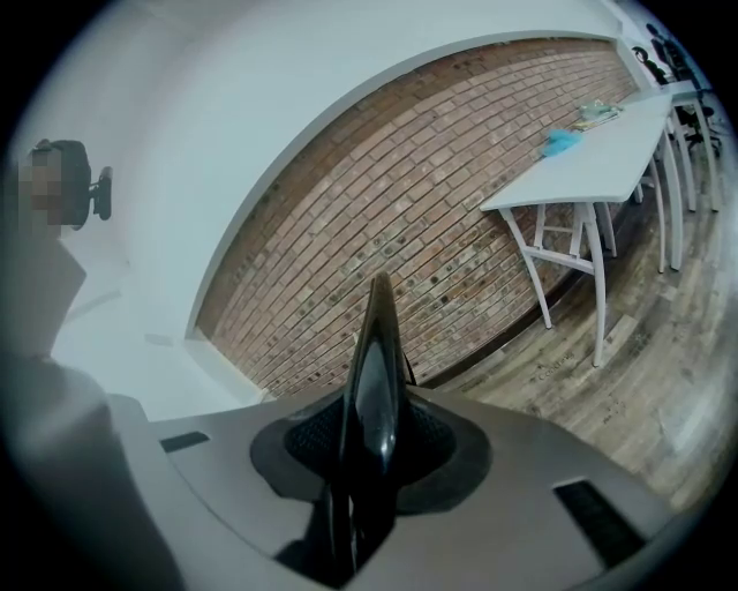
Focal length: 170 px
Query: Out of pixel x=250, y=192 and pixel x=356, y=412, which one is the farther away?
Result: pixel x=250, y=192
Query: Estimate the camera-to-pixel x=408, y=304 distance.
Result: 806mm
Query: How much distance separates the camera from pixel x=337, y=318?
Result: 858mm
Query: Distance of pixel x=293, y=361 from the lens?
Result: 995mm
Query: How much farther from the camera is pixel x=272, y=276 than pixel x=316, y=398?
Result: 724mm
